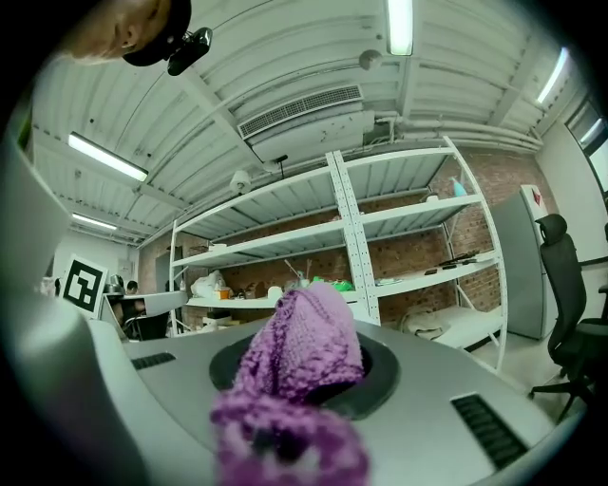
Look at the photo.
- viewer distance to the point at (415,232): 127 centimetres
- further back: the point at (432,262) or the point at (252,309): the point at (252,309)
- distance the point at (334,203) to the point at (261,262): 110 centimetres
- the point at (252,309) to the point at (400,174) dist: 215 centimetres
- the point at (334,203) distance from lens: 149 centimetres
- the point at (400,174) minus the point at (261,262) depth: -64 centimetres
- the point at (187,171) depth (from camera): 173 centimetres
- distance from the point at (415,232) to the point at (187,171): 321 centimetres
